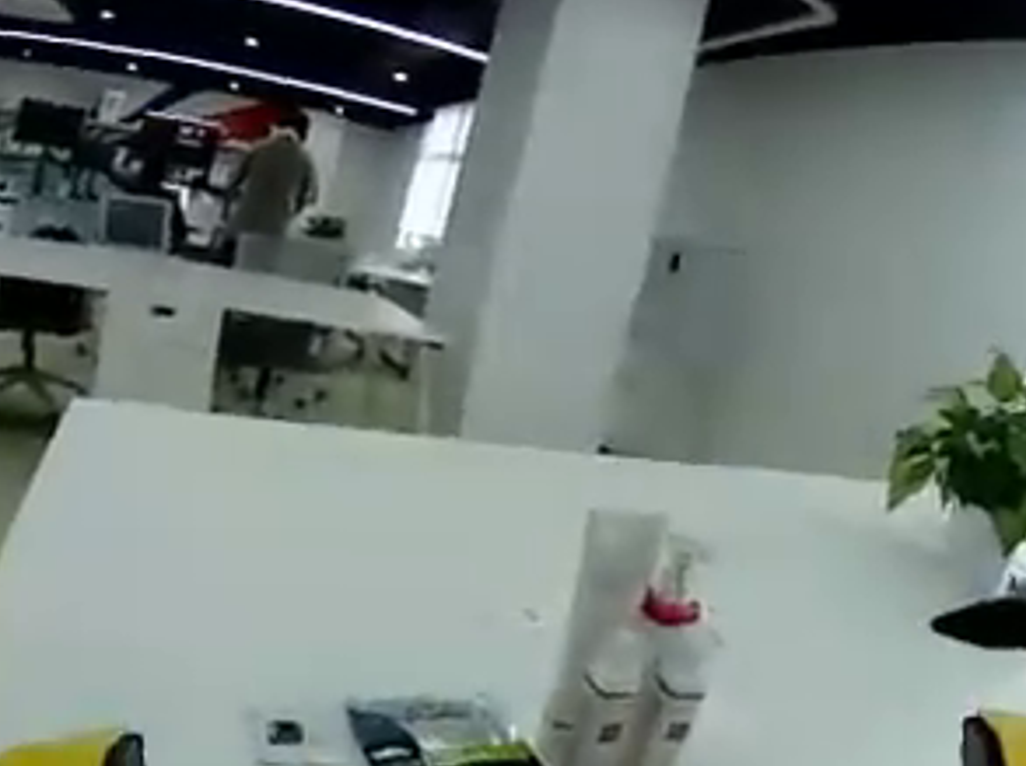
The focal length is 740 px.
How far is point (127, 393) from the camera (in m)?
2.04
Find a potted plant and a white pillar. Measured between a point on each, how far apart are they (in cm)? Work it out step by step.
Potted plant: at (996, 449), depth ≈ 99.5 cm
White pillar: at (576, 124), depth ≈ 282.6 cm
Gap in the image plane ≈ 131.8 cm
Depth gap = 282.6 − 99.5 = 183.1 cm
Total distance = √(gap in the image plane² + depth gap²) = √(131.8² + 183.1²) = 225.6 cm
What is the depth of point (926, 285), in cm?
266.7
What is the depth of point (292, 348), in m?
3.26
